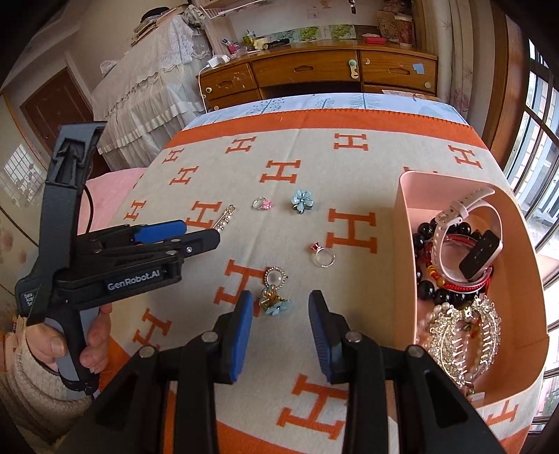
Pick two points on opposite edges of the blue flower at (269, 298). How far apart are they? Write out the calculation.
Real span ≈ 2.3 cm
Endpoints: (262, 291), (282, 311)
Apparent span = √((282 - 262)² + (311 - 291)²) = 28 px
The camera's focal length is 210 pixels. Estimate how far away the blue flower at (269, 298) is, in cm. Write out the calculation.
Depth = focal length · real span / apparent span = 210 · 2.3 / 28 = 17.2 cm
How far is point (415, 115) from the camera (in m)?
0.269
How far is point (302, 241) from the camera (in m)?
0.191
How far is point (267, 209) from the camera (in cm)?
22.2
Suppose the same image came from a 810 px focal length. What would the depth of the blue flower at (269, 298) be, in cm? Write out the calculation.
Depth = focal length · real span / apparent span = 810 · 2.3 / 28 = 66.5 cm
